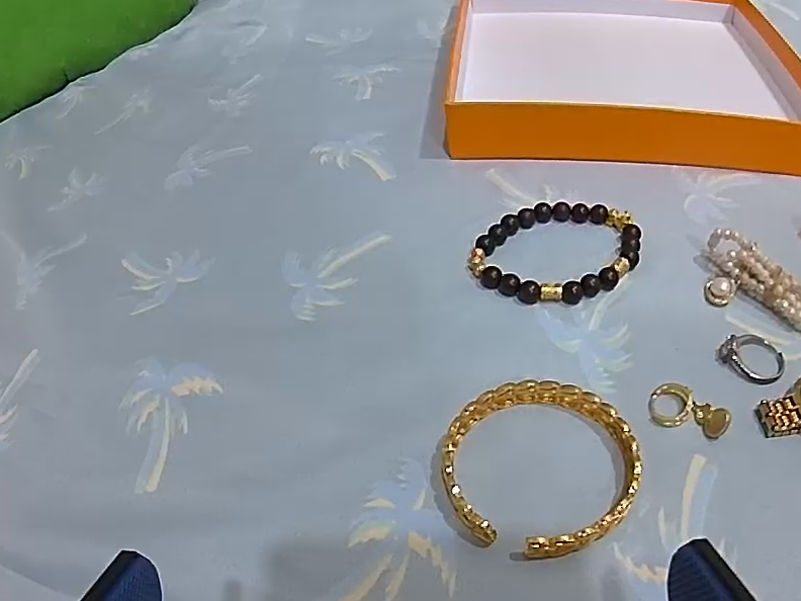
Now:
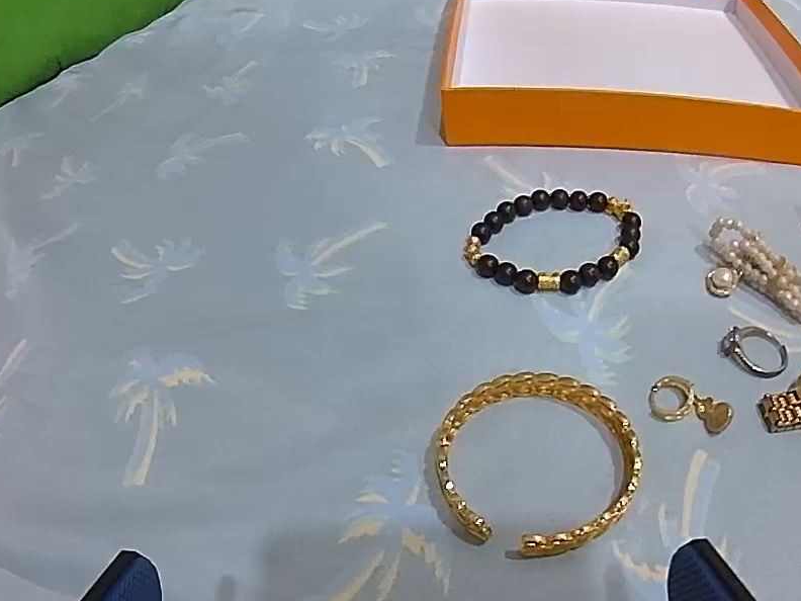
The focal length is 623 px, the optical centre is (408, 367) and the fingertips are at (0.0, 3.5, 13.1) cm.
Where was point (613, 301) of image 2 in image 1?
[613, 310]
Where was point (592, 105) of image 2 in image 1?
[592, 118]
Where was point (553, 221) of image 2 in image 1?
[555, 232]
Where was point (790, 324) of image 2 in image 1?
[786, 331]
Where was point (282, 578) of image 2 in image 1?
[289, 581]
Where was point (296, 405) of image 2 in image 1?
[304, 414]
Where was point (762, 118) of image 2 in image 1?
[758, 130]
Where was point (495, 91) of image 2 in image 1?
[497, 105]
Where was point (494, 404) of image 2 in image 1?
[498, 411]
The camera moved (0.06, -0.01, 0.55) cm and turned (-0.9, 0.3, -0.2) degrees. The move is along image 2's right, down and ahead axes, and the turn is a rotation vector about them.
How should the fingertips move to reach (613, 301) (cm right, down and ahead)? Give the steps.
In image 1: (613, 310)
Lens distortion: small
With the camera's turn undone = (613, 310) rotated by (0.9, -0.3, 0.2) degrees = (610, 301)
Disparity in x = 610 - 613 = -3 px, too small to triangulate
Estimated depth: about 21.5 cm
Right of the camera: about 7.4 cm
Down from the camera: about -2.4 cm
From the fingertips = (right, down, depth) - fingertips = (7.4, -2.4, 21.5) - (0.0, 3.5, 13.1) = (7.4, -5.9, 8.4) cm
Would closing now pinch that exact spot? no
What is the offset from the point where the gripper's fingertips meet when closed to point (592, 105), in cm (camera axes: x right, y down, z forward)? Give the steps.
In image 1: (592, 118)
Lens distortion: too large to triangulate
Estimated depth: about 25.6 cm
Right of the camera: about 8.3 cm
Down from the camera: about -11.9 cm
From the fingertips = (right, down, depth) - fingertips = (8.3, -11.9, 25.6) - (0.0, 3.5, 13.1) = (8.3, -15.4, 12.5) cm
Would closing now pinch that exact spot? no
